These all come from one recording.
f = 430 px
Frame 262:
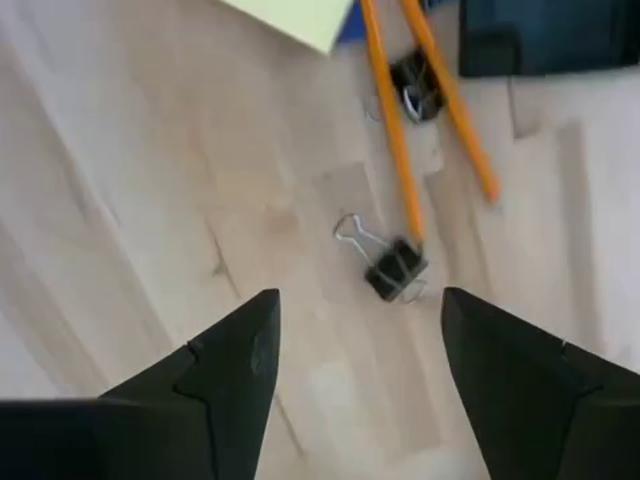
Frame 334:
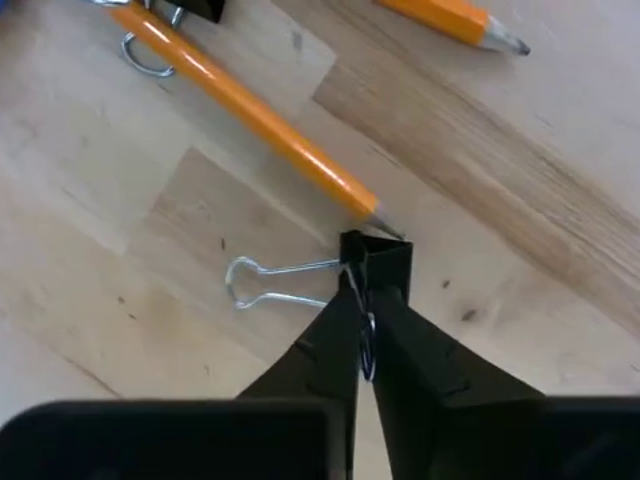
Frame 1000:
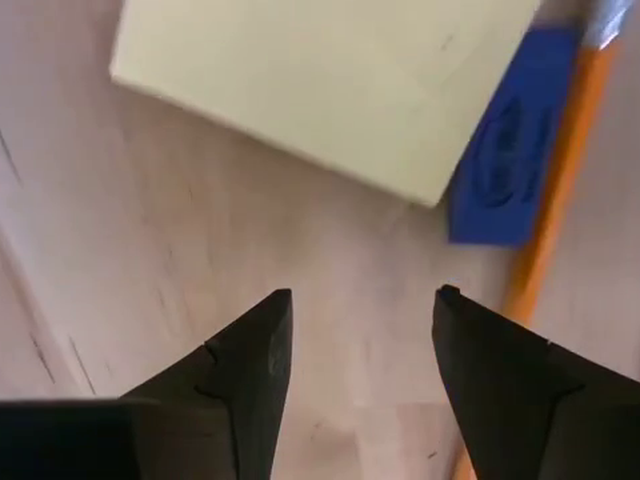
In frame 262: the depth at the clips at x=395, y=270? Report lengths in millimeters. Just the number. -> 262
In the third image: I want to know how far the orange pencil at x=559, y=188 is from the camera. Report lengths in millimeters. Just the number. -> 106
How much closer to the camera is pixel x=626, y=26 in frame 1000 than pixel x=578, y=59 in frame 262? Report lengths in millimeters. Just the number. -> 134
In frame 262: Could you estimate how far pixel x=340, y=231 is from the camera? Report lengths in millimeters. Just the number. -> 250
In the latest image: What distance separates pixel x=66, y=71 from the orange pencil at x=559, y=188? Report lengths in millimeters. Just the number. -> 129
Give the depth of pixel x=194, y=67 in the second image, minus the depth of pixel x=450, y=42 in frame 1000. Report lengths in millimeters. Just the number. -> 26
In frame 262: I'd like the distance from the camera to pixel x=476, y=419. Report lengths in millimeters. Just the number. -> 88
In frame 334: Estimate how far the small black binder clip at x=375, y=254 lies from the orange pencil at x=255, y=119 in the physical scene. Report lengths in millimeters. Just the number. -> 48
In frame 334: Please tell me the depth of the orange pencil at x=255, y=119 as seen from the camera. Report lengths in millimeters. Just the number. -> 116
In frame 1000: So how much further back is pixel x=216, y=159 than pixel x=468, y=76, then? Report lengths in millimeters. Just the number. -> 29
